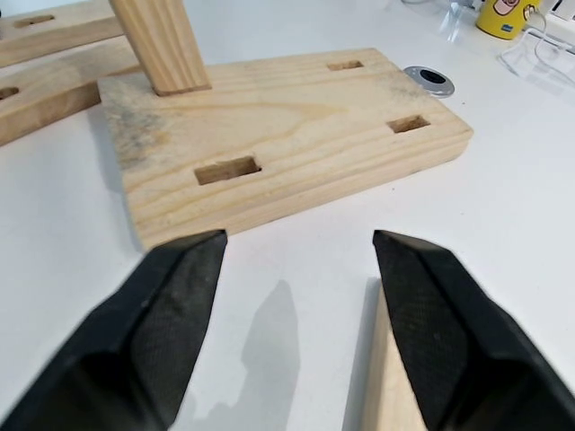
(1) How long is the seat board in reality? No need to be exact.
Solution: 0.24 m
